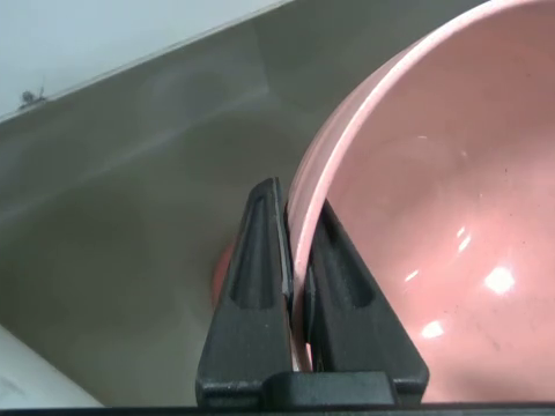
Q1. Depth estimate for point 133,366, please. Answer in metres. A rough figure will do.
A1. About 0.31 m.

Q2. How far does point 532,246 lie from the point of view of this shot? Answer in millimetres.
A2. It's 163 mm away.

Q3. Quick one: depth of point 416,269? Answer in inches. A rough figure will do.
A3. 6 in, roughly.

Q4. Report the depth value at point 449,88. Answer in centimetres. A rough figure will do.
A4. Its depth is about 14 cm.

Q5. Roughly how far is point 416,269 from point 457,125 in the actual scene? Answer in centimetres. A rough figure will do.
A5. I get 6 cm.

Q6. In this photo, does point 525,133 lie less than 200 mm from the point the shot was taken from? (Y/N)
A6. Y

